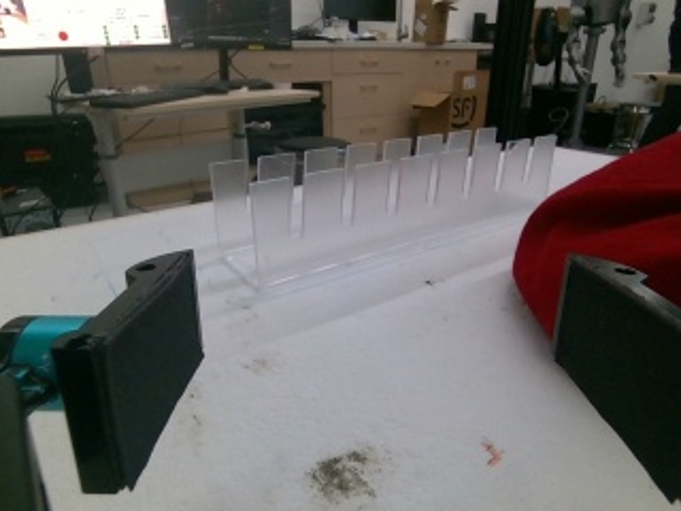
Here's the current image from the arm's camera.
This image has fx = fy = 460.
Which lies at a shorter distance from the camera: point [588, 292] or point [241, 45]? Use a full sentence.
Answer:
Comparing how far point [588, 292] and point [241, 45] are from the camera, the nearer is point [588, 292].
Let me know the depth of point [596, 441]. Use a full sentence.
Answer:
Looking through the camera, point [596, 441] is about 0.18m away.
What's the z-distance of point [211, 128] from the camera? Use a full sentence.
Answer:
Measured from the camera, point [211, 128] is 2.52m away.
